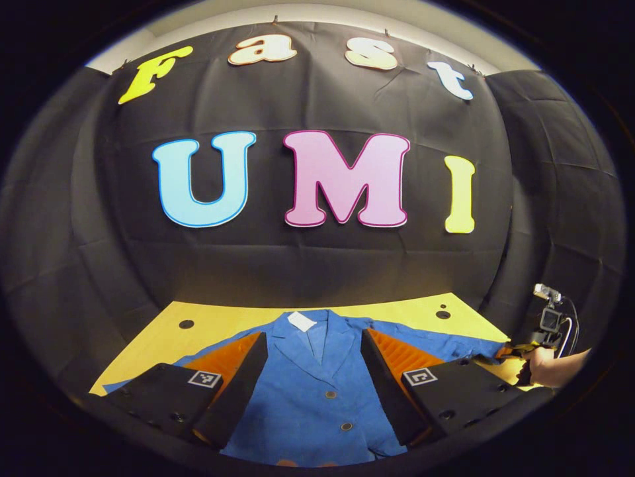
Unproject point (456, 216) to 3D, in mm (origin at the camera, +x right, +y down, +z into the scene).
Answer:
(475, -89, 611)

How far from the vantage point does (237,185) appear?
0.531m

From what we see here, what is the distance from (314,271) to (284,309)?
191 mm

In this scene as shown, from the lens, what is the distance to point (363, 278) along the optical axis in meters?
0.666

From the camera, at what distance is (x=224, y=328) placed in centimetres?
54.0

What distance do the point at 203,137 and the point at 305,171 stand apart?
0.321 meters

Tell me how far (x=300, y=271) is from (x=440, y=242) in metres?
0.491

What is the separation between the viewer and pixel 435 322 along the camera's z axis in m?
0.563

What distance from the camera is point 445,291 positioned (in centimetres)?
72.6

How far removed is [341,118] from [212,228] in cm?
51.3

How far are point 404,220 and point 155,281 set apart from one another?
0.900 metres

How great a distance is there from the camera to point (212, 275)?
0.615m

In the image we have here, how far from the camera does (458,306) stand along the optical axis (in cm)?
63.3

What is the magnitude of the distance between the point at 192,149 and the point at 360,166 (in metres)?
0.481

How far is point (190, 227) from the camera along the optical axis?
556 mm

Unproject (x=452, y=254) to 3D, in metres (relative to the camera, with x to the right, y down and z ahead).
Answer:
(0.500, 0.061, 0.665)

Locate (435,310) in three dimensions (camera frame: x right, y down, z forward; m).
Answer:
(0.421, 0.284, 0.626)

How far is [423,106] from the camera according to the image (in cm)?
48.9
